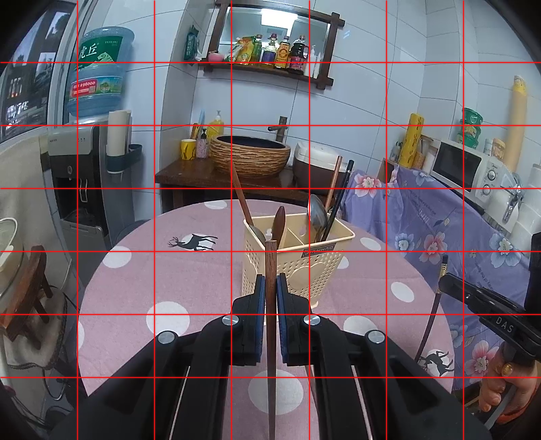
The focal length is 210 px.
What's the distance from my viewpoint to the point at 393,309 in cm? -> Close to 35.5 centimeters.
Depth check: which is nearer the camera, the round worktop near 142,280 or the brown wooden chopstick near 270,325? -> The brown wooden chopstick is nearer the lens.
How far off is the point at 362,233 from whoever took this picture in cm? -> 62.4 centimeters or so.
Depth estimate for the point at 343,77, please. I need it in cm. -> About 96.4 centimeters from the camera.
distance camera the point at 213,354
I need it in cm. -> 5.9 centimeters or so.
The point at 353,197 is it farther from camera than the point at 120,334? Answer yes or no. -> yes
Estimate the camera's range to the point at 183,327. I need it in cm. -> I'd say 26.1 centimeters.
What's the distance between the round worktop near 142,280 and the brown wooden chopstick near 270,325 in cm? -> The distance is about 30.4 centimeters.
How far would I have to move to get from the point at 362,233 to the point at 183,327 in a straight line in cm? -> Roughly 57.2 centimeters.
